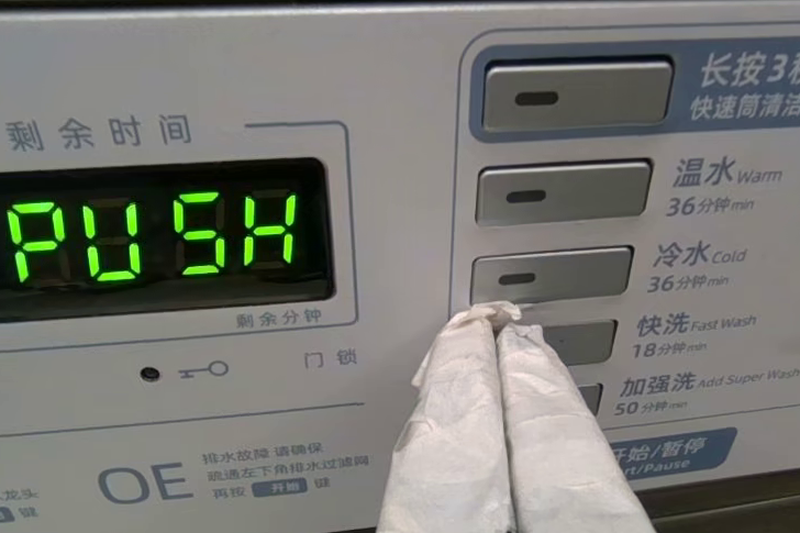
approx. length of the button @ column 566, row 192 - 2.5 centimeters
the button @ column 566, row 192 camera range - 10.5 centimeters
